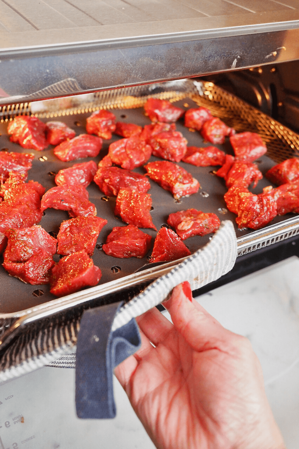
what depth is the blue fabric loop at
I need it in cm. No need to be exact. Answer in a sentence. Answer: The camera is 37 centimeters from the blue fabric loop.
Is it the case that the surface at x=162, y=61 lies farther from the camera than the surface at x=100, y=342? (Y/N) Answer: Y.
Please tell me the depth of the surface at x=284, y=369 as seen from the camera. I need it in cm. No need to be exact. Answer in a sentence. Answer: It's about 52 centimeters away.
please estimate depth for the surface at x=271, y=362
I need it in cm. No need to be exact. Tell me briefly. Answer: Roughly 52 centimeters from the viewpoint.
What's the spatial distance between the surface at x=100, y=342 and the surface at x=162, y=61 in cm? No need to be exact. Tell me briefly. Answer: Roughly 26 centimeters.
